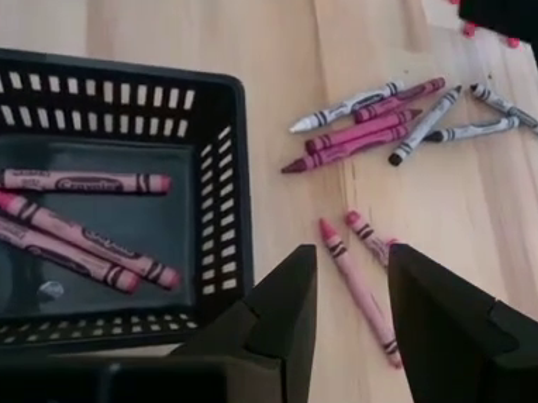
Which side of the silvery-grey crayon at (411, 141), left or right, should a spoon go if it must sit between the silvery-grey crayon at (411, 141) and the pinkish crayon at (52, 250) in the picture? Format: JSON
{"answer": "left"}
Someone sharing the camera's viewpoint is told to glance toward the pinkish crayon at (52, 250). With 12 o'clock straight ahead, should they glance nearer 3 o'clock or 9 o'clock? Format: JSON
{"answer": "9 o'clock"}
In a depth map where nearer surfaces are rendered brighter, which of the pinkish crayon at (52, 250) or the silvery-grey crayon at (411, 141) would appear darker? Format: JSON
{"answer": "the silvery-grey crayon"}
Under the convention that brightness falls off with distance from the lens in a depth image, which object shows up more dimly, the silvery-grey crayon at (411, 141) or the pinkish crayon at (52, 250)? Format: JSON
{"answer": "the silvery-grey crayon"}
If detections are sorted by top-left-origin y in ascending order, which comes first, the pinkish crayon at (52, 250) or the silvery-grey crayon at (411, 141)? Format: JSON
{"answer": "the silvery-grey crayon"}
